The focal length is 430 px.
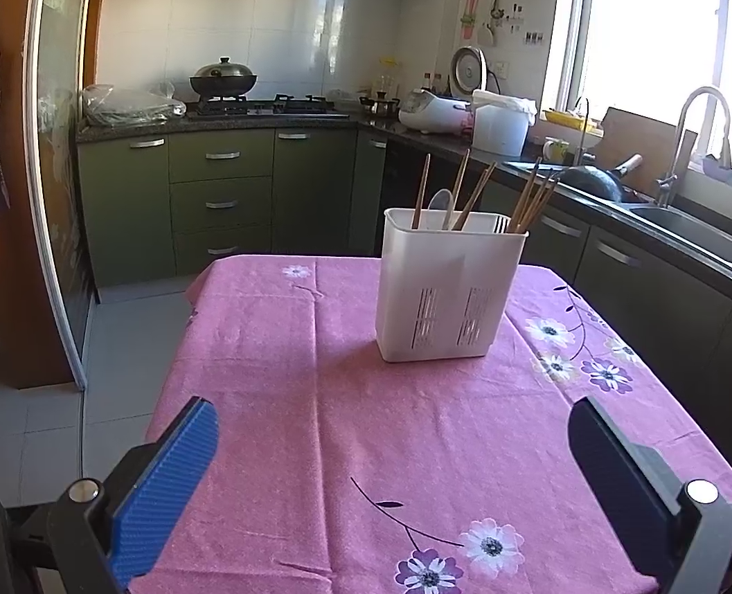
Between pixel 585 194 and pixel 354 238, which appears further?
pixel 354 238

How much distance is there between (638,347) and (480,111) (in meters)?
0.976

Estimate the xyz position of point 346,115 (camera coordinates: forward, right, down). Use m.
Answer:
(1.883, -0.099, -0.851)

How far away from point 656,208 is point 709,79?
60.6 centimetres

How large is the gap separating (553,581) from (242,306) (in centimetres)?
45.9

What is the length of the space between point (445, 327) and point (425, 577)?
0.261 m

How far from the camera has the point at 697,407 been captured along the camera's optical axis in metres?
0.689

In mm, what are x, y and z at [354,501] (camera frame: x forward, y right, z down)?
(303, -10, 158)

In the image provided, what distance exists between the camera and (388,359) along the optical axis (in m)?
0.458

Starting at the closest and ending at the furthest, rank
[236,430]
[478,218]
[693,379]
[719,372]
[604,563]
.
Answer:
[604,563], [236,430], [478,218], [719,372], [693,379]

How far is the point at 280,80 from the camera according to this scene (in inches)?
82.12

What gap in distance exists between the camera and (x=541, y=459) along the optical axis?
1.139 feet

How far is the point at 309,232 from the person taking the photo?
204.8cm

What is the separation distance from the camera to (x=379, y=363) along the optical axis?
1.508ft

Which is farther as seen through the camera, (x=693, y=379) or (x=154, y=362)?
(x=154, y=362)

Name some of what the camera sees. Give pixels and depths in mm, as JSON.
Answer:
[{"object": "pink-clothed bench", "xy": [328, 453], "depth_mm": 343}, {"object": "spoon", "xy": [442, 203], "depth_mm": 432}, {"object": "white utensil holder", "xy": [449, 287], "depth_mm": 420}]

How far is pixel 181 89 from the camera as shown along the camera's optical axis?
1854mm

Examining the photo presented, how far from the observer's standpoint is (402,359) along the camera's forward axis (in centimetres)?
46.0
